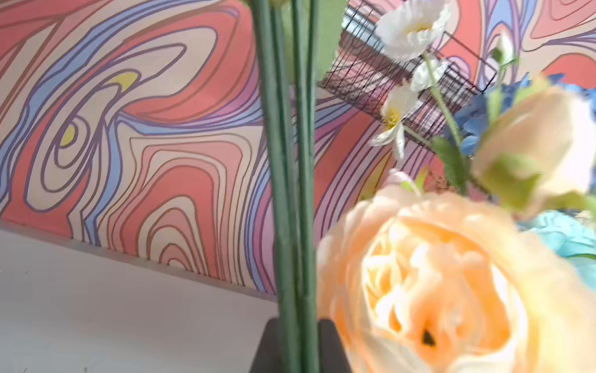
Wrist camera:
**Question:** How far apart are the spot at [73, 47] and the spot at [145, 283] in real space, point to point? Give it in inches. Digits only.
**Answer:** 12.8

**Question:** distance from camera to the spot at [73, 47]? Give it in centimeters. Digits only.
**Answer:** 48.5

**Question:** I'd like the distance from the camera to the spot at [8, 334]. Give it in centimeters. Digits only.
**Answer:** 44.4

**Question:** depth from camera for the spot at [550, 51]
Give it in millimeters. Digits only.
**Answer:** 681

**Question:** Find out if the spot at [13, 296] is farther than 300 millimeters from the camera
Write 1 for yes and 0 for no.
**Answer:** 1

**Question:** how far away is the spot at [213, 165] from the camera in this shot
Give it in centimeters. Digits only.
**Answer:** 61.8

